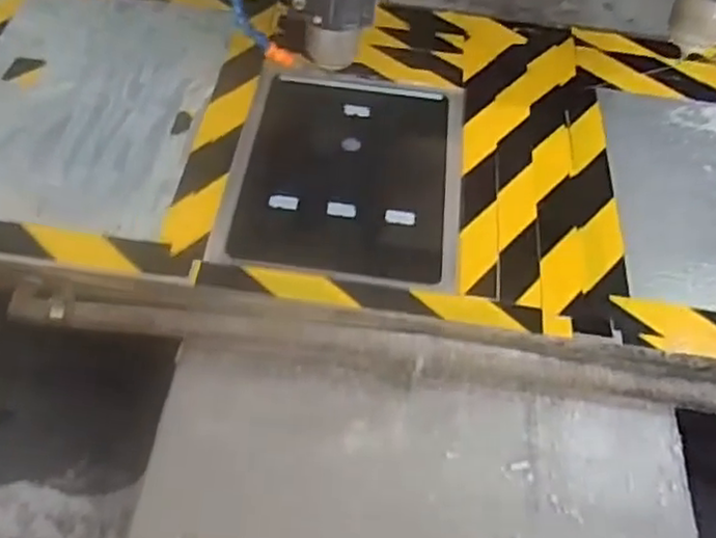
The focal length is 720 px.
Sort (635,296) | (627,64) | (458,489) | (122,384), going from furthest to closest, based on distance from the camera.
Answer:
(627,64) → (122,384) → (635,296) → (458,489)

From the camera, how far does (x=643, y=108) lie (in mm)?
865

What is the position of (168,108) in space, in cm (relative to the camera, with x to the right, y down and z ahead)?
(-21.3, -18.0, 80.3)

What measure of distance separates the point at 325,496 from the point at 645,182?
474mm

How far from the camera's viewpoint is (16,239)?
0.692 m

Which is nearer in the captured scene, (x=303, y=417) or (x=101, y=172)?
(x=303, y=417)

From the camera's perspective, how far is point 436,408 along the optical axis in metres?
0.674

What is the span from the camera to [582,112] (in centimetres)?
85.5

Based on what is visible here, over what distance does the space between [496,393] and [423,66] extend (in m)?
0.421

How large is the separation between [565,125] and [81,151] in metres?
0.541

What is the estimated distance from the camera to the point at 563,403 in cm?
68.8

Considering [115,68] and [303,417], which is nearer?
[303,417]

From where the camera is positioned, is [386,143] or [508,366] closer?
[508,366]

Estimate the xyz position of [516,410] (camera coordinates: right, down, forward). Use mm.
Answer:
(146, 131, 679)

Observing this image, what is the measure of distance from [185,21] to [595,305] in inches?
23.52

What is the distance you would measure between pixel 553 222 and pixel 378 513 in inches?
13.31

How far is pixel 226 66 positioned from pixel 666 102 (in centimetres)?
52.9

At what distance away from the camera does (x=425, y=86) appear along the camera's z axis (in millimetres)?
859

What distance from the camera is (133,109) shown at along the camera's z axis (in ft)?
2.611

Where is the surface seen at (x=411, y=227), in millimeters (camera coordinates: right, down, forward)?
(54, -41, 732)

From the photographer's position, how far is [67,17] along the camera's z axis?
87.3cm

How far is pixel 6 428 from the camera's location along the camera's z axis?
775 millimetres

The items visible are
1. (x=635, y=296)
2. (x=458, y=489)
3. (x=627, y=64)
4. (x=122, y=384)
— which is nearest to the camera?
(x=458, y=489)
